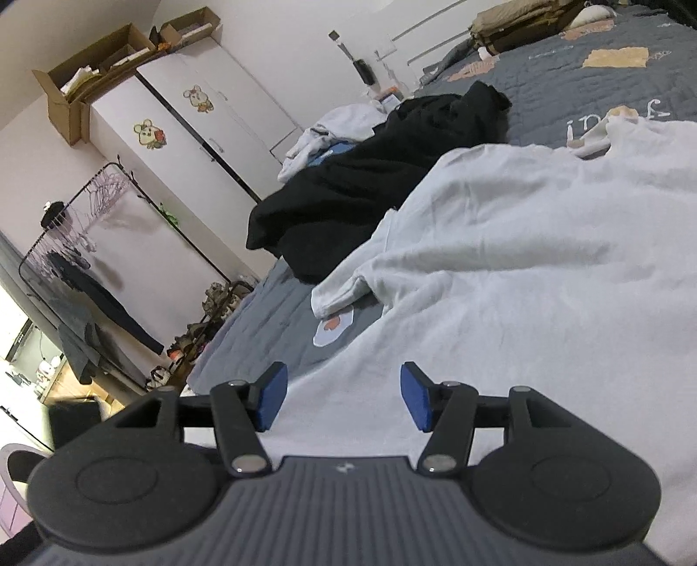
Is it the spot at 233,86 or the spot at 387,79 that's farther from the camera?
The spot at 233,86
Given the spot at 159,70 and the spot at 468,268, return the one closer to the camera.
The spot at 468,268
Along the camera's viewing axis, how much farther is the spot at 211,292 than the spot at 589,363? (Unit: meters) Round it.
1.9 m
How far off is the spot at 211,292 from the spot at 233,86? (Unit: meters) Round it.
1.6 m
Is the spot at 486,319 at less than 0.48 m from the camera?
Yes
